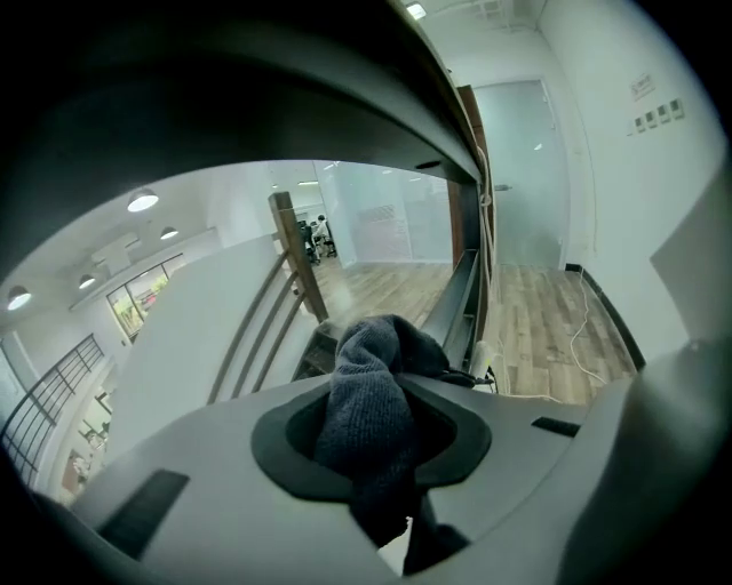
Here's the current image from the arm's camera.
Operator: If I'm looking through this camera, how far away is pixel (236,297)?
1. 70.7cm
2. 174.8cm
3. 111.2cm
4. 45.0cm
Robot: 3
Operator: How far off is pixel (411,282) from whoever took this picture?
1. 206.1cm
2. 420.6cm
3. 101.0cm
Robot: 1
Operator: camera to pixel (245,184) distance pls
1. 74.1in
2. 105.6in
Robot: 1
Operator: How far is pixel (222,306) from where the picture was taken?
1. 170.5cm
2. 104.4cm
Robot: 2
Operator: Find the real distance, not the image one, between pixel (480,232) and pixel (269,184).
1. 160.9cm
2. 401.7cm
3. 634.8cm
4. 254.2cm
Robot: 4
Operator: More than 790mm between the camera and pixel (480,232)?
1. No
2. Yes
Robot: 1
